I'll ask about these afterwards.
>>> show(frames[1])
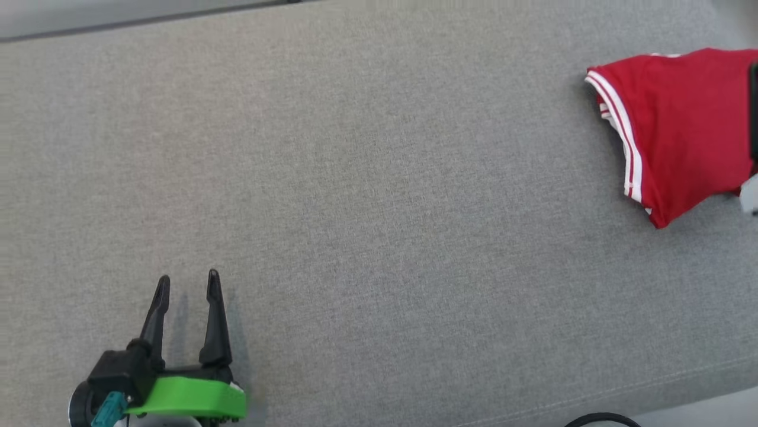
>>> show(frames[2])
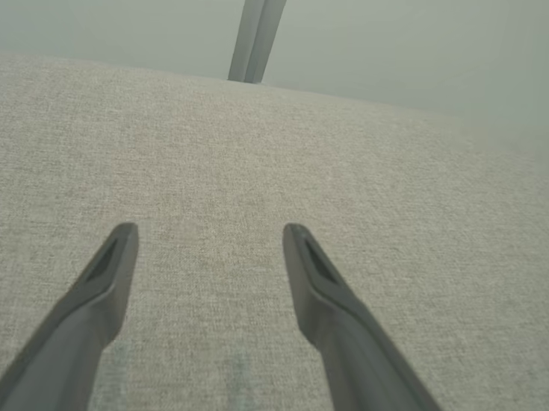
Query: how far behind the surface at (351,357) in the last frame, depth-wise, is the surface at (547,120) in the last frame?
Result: 91 centimeters
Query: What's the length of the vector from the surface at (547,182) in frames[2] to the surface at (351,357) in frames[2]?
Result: 36 centimeters
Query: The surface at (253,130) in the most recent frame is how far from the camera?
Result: 28 centimeters
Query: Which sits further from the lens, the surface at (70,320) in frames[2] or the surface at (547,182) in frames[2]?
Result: The surface at (547,182) in frames[2]
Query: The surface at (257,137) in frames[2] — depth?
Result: 27 centimeters
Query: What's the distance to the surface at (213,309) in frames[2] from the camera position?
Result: 15 centimeters
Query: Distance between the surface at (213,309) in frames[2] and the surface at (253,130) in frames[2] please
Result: 16 centimeters
